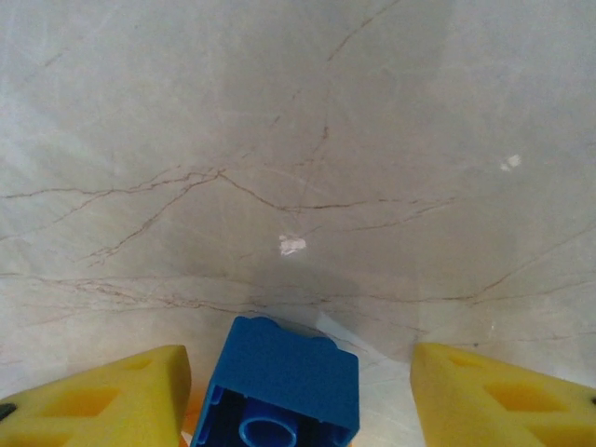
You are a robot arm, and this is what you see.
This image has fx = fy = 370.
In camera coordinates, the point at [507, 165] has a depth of 6.8 cm.
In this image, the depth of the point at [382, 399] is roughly 10.3 cm.
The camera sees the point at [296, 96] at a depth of 6.7 cm.
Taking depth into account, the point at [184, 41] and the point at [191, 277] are 5.3 cm apart.
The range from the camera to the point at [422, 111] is 6.5 cm.
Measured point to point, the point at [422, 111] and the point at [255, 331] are 5.8 cm apart.
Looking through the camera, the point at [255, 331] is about 8.4 cm away.
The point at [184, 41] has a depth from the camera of 6.5 cm.
